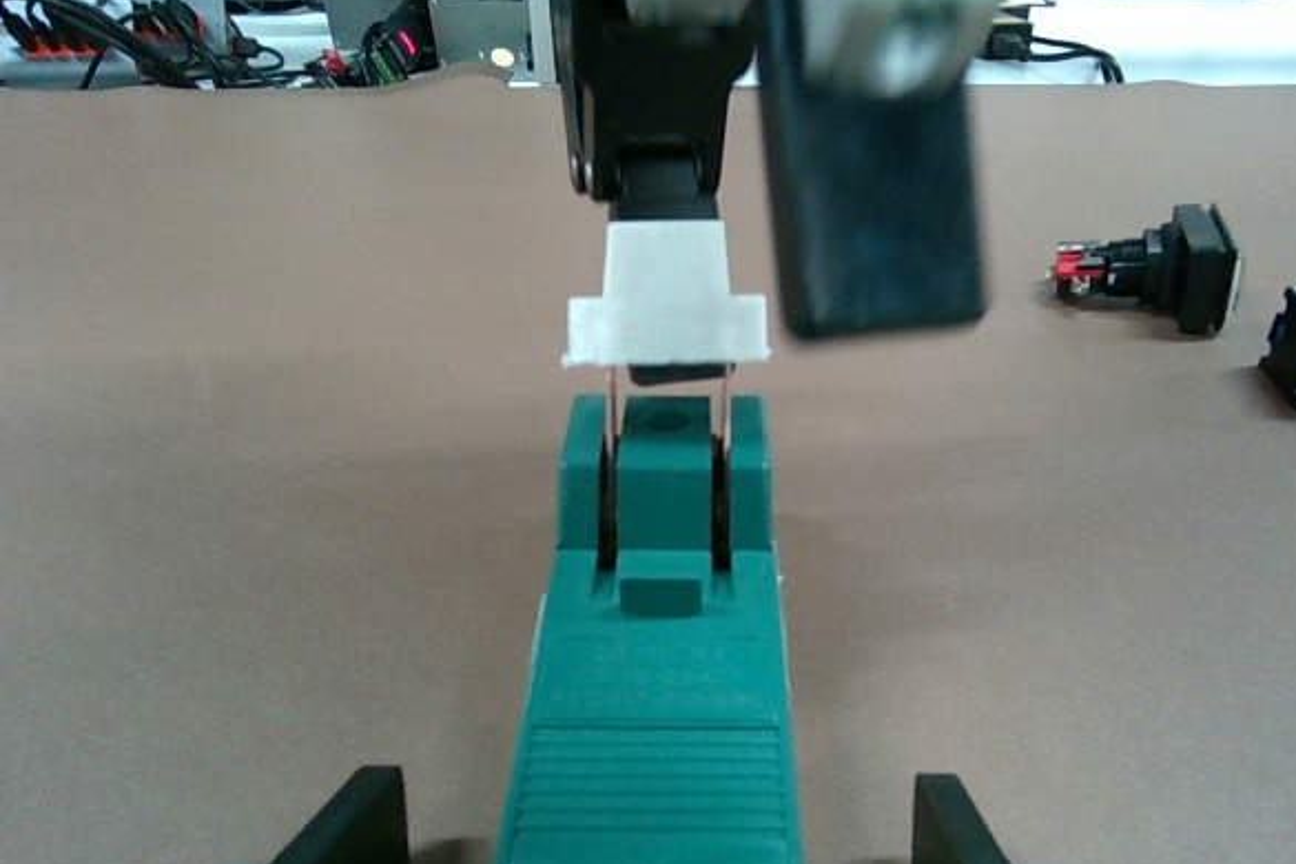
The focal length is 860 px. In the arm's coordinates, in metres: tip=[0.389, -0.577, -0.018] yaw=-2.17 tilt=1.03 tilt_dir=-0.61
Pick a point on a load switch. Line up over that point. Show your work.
Load switch: at (656, 710)
Where the gripper would land: (662, 821)
Error right in the picture ≈ 0.001 m
Error up in the picture ≈ -0.004 m
Picture right, in the arm's axes = (cos(yaw), sin(yaw)) = (cos(-2.17), sin(-2.17)) = (-0.564, -0.826)
Picture up, in the arm's axes = (-sin(yaw), cos(yaw)) = (0.826, -0.564)
Move = error right × picture right + error up × picture up = 0.001 × (-0.564, -0.826) + (-0.004) × (0.826, -0.564) = (-0.004, 0.001) m
Goal = tip + move = (0.389, -0.577) + (-0.004, 0.001) = (0.385, -0.576) m
Distance to move = √((-0.004)² + 0.001²) = 0.004 m
Lined up before the move (within 0.02 m)? 0.004 < 0.02, so yes
